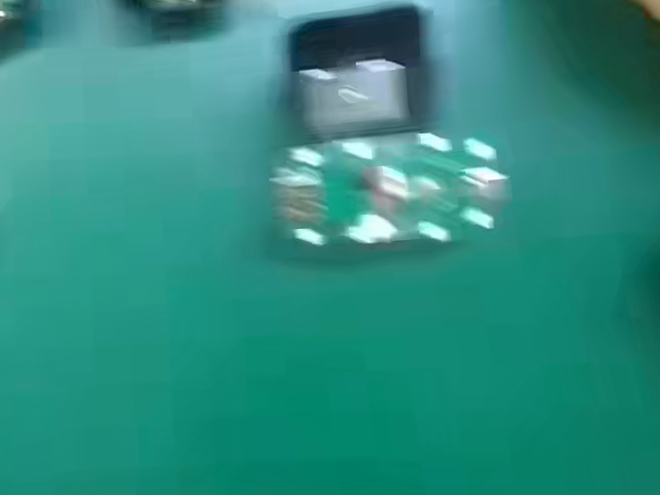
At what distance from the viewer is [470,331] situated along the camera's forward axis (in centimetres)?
29.0

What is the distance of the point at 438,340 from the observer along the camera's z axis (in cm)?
29.3

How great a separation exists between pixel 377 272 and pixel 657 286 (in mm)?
93

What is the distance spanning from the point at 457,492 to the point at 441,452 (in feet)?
0.046

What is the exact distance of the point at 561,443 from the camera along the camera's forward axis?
277mm

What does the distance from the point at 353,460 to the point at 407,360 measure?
43 millimetres

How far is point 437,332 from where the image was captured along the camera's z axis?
0.294m

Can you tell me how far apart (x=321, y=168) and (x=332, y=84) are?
0.031 meters

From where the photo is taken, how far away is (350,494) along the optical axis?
0.951ft

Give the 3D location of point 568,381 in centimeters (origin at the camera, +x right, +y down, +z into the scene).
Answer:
(7.8, 4.4, 27.6)

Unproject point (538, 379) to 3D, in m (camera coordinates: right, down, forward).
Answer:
(0.070, 0.044, 0.281)

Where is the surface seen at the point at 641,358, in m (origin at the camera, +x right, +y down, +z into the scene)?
(0.097, 0.033, 0.264)

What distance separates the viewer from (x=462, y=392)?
29.0 cm

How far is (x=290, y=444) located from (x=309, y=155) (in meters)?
0.131

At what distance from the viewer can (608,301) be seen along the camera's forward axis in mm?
268

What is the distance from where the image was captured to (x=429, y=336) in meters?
0.294

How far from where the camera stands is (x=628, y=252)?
0.263m
